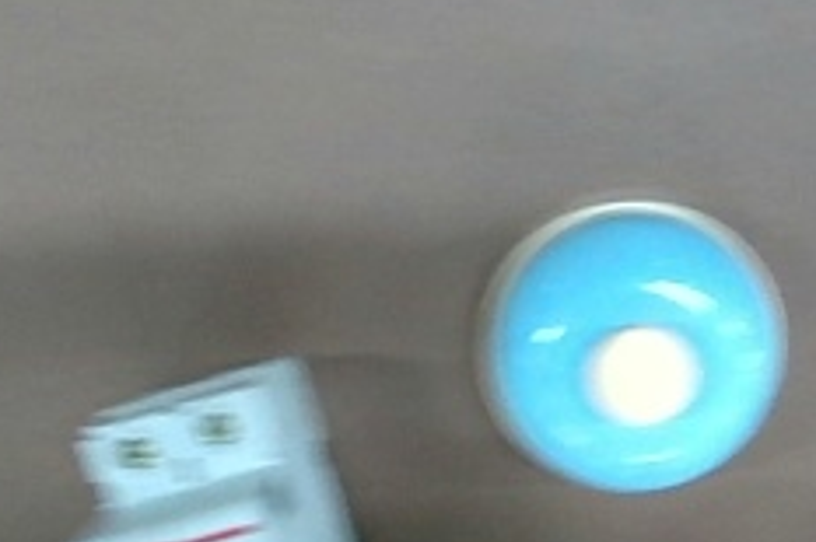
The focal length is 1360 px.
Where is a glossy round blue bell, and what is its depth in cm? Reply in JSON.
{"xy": [628, 333], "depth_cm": 26.4}
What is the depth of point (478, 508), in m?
0.310
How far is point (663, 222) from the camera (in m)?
0.282
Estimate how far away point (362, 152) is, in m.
0.301
